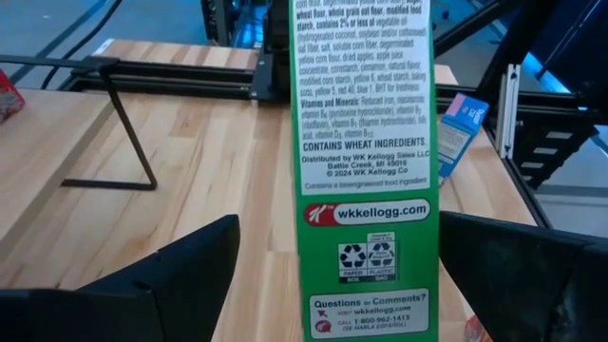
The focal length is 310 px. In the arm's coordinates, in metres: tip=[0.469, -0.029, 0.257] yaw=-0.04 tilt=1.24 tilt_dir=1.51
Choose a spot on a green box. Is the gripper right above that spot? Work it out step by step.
Green box: at (362, 43)
Spot straight below the gripper: (335, 228)
Error right in the image ≈ 0.001 m
Error up in the image ≈ 0.017 m
Image right, in the arm's axes = (cos(yaw), sin(yaw)) = (cos(-0.04), sin(-0.04)) = (0.999, -0.040)
Image up, in the arm's axes = (-sin(yaw), cos(yaw)) = (0.040, 0.999)
Move = error right × image right + error up × image up = 0.001 × (0.999, -0.040) + 0.017 × (0.040, 0.999) = (0.002, 0.017) m
Goal = tip + move = (0.469, -0.029) + (0.002, 0.017) = (0.471, -0.012) m
Distance to move = √(0.002² + 0.017²) = 0.017 m
Lined up (within 0.02 m)? 0.017 < 0.02, so yes
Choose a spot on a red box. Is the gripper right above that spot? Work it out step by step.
Red box: at (11, 99)
Spot straight below the gripper: (335, 228)
Error right in the image ≈ -0.262 m
Error up in the image ≈ 0.172 m
Image right, in the arm's axes = (cos(yaw), sin(yaw)) = (cos(-0.04), sin(-0.04)) = (0.999, -0.040)
Image up, in the arm's axes = (-sin(yaw), cos(yaw)) = (0.040, 0.999)
Move = error right × image right + error up × image up = -0.262 × (0.999, -0.040) + 0.172 × (0.040, 0.999) = (-0.255, 0.182) m
Goal = tip + move = (0.469, -0.029) + (-0.255, 0.182) = (0.214, 0.153) m
Distance to move = √((-0.255)² + 0.182²) = 0.313 m
Lined up (within 0.02 m)? 0.313 ≥ 0.02, so no
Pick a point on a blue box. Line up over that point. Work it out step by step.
Blue box: at (465, 113)
Spot straight below the gripper: (335, 228)
Error right in the image ≈ 0.190 m
Error up in the image ≈ 0.267 m
Image right, in the arm's axes = (cos(yaw), sin(yaw)) = (cos(-0.04), sin(-0.04)) = (0.999, -0.040)
Image up, in the arm's axes = (-sin(yaw), cos(yaw)) = (0.040, 0.999)
Move = error right × image right + error up × image up = 0.190 × (0.999, -0.040) + 0.267 × (0.040, 0.999) = (0.200, 0.259) m
Goal = tip + move = (0.469, -0.029) + (0.200, 0.259) = (0.669, 0.230) m
Distance to move = √(0.200² + 0.259²) = 0.327 m
Lined up before the move (within 0.02 m)? 0.327 ≥ 0.02, so no
